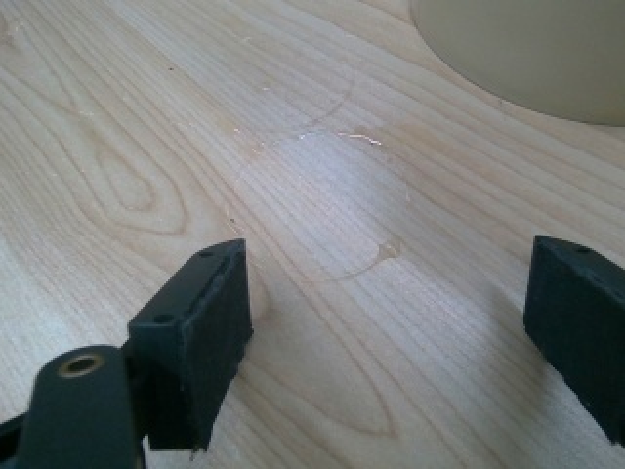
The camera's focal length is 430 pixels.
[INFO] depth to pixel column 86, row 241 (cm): 12.4
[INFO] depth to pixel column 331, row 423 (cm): 9.4
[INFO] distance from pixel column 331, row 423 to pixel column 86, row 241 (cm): 8.4
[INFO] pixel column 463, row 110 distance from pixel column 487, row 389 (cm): 9.0
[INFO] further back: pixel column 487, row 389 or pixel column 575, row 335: pixel column 487, row 389
